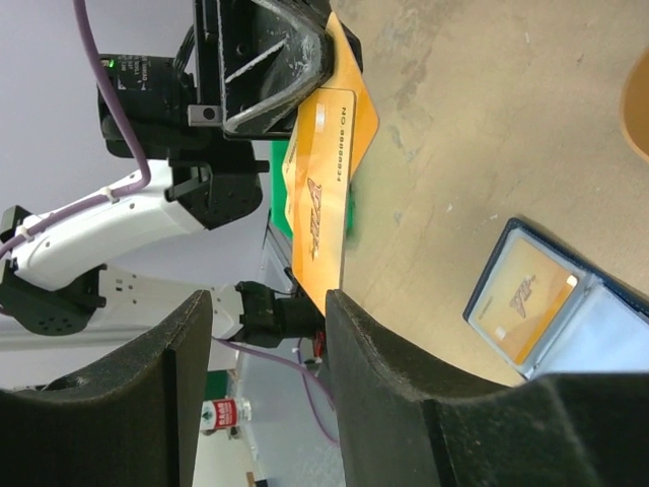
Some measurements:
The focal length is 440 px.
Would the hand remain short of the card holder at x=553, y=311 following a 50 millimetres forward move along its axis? yes
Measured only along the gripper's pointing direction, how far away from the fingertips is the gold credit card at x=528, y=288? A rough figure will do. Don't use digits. ninety-eight millimetres
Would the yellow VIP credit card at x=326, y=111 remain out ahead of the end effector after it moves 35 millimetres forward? yes
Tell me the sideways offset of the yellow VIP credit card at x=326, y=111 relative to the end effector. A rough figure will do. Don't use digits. right: twenty-one millimetres
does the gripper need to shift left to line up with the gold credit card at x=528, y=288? no
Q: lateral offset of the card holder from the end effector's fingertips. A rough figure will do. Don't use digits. right: one hundred ninety-eight millimetres
